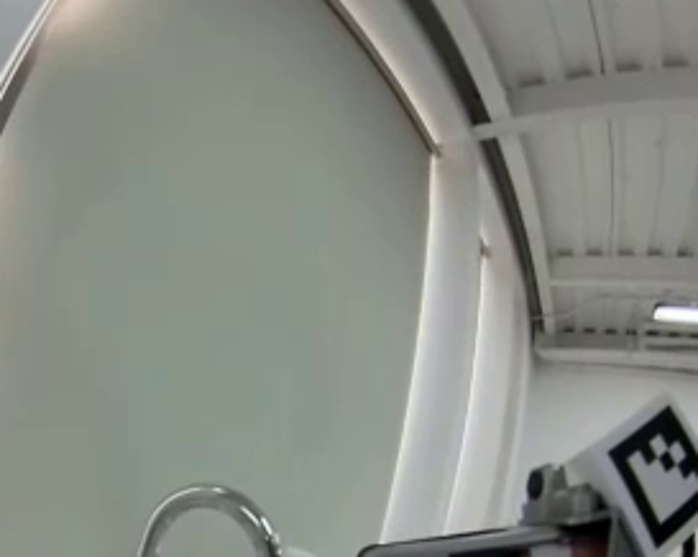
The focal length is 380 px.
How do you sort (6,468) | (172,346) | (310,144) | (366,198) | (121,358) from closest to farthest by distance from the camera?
(6,468) < (121,358) < (172,346) < (310,144) < (366,198)

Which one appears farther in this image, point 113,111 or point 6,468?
point 113,111

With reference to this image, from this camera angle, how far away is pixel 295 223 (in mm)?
883

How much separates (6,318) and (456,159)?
1.812 meters

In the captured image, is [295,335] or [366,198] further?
[366,198]

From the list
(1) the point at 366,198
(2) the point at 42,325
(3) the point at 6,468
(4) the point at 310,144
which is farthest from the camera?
(1) the point at 366,198

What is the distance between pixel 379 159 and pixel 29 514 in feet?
4.424

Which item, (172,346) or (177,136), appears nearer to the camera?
(172,346)

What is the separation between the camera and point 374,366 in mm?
1127

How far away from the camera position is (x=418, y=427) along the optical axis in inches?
51.74

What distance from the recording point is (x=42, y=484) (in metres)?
0.316

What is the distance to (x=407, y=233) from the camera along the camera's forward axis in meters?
1.469

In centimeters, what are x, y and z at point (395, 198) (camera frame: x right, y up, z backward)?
(15.6, 26.7, -141.7)

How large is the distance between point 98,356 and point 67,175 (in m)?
0.259

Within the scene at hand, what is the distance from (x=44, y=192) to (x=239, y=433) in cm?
50.3

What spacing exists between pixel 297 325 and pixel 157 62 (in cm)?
57.1

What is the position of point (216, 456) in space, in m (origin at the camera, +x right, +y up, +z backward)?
(-0.208, -0.295, -0.577)

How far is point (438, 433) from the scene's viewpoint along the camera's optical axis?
136.9 centimetres

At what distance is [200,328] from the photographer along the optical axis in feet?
1.961

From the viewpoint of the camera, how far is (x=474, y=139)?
6.213 ft

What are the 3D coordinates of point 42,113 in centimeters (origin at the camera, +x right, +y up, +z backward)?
(-37.8, 26.1, -42.6)

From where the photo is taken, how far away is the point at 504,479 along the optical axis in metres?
2.065

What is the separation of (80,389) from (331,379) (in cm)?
61.1
